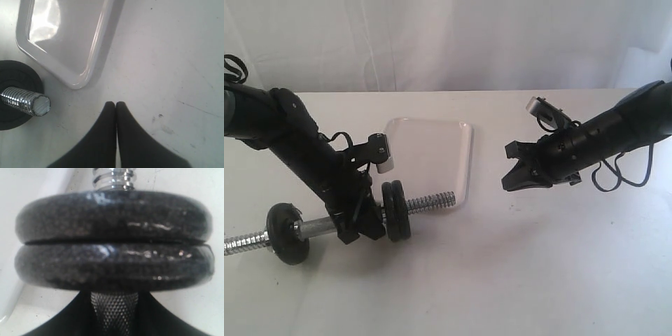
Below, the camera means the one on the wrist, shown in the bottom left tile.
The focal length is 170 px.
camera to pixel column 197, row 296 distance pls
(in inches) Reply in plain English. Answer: The depth of pixel column 197, row 296 is 6.2 inches.
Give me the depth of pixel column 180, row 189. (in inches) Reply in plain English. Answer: Pixel column 180, row 189 has a depth from the camera of 6.0 inches.
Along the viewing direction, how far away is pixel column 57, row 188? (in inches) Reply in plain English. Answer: The z-distance from the camera to pixel column 57, row 188 is 5.9 inches.
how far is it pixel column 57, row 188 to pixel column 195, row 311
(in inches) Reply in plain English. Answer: Pixel column 57, row 188 and pixel column 195, row 311 sit about 6.5 inches from each other.
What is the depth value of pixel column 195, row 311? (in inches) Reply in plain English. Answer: The estimated depth of pixel column 195, row 311 from the camera is 6.3 inches.
